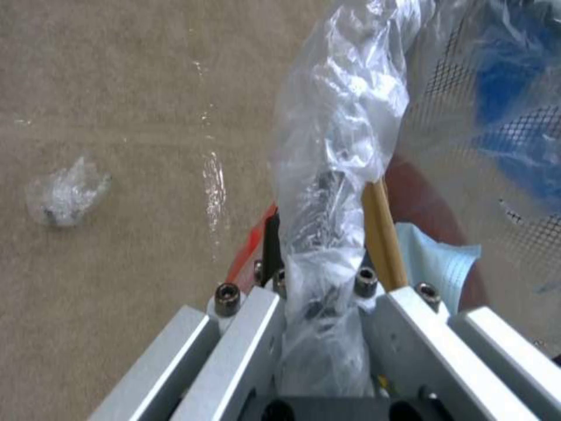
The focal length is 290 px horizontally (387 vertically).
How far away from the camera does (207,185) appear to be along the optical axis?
21.90 inches

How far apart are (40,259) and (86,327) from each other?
0.101 metres

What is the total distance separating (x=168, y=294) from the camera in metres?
0.459

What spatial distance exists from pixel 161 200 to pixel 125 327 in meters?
0.170

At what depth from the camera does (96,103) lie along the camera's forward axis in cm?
52.8

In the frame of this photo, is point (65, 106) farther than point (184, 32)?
No

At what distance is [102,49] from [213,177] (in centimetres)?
30.2

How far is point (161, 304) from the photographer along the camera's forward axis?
1.478 feet

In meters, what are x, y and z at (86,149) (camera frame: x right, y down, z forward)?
(-0.333, -0.078, 0.490)

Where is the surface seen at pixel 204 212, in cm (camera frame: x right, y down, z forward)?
(-14.0, 0.3, 53.5)

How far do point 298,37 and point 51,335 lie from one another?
815 millimetres

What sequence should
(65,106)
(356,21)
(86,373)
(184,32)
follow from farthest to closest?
(184,32)
(65,106)
(86,373)
(356,21)

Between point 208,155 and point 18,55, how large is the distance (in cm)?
35.1

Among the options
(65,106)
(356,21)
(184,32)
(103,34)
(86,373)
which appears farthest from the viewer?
(184,32)

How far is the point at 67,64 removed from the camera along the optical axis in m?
0.534

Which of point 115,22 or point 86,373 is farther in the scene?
point 115,22

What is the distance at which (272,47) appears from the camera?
80.2 centimetres

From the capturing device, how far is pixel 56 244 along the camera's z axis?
1.387 feet

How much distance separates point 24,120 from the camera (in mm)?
467

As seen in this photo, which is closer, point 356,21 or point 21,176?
point 356,21

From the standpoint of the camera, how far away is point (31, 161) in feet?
1.475

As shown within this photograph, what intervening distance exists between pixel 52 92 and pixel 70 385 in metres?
0.377

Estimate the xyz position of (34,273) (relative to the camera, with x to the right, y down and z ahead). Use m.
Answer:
(-0.347, 0.067, 0.401)
